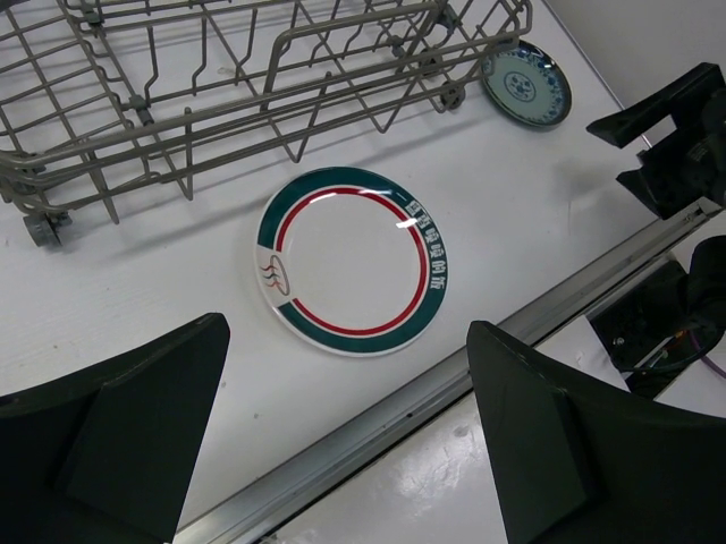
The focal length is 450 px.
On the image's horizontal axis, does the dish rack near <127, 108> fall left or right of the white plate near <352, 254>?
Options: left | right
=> left
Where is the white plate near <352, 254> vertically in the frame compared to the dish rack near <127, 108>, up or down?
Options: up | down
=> down
